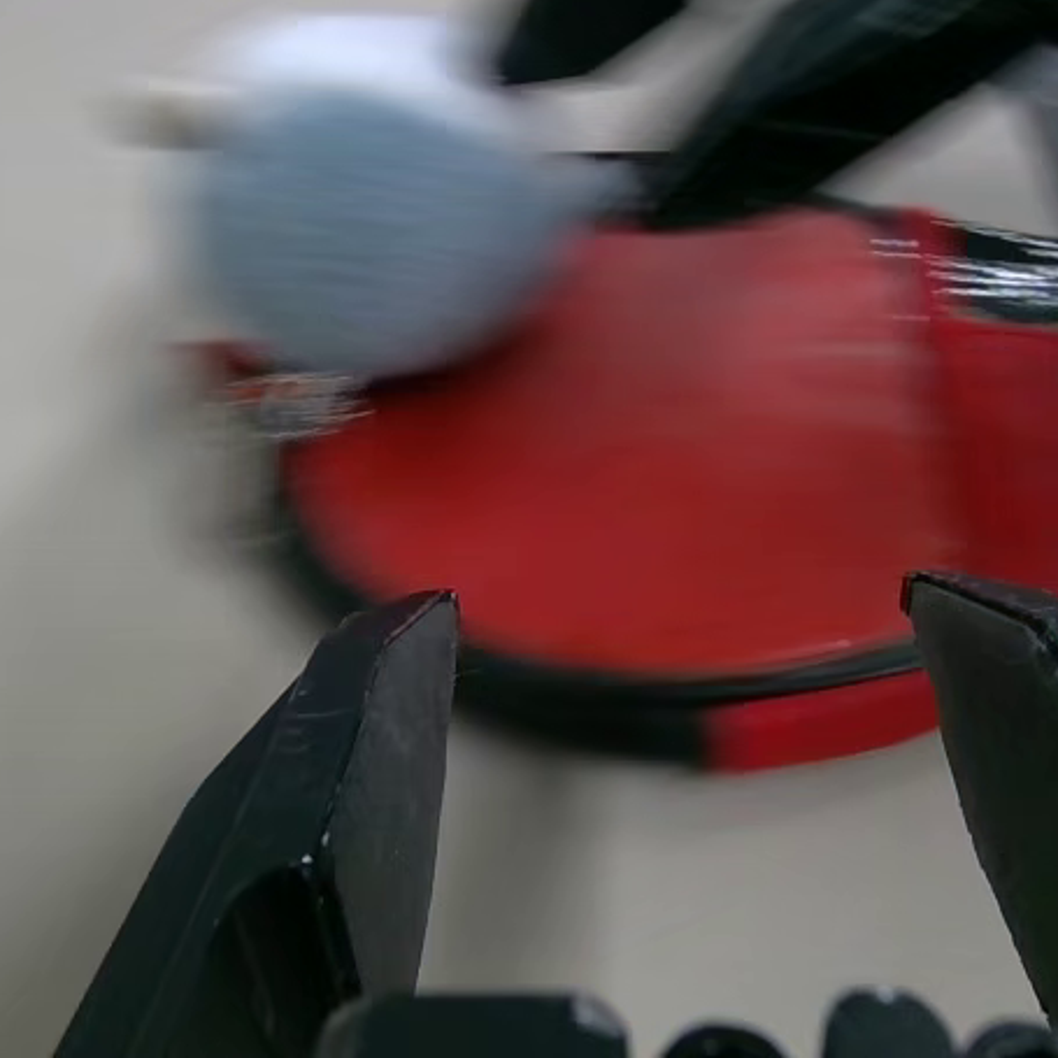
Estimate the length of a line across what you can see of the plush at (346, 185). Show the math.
Physical size ~ 6.6 cm
Endpoints: (225, 317), (471, 50)
Size in the image = sqrt((471 - 225)**2 + (317 - 50)**2) = 363 px
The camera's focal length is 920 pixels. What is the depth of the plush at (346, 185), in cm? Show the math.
Depth = focal length * physical size / size in the image = 920 * 6.6 / 363 = 16.7 cm
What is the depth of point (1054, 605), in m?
0.08
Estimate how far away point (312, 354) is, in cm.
17.7
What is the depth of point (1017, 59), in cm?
12.0
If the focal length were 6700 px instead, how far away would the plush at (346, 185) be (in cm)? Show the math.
Depth = focal length * physical size / size in the image = 6700 * 6.6 / 363 = 121.8 cm
